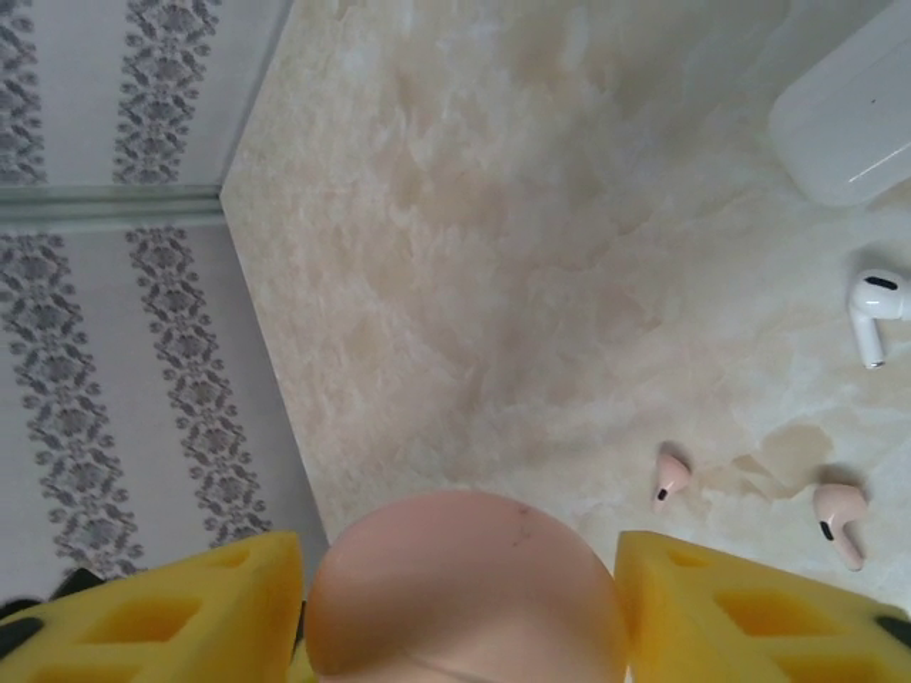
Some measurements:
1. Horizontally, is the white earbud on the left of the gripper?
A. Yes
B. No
B
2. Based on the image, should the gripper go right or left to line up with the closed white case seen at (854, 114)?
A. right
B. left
A
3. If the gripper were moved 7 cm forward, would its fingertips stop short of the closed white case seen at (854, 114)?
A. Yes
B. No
A
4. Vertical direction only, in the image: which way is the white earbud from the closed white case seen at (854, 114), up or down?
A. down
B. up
A
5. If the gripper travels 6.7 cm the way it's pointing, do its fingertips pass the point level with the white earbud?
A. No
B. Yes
A
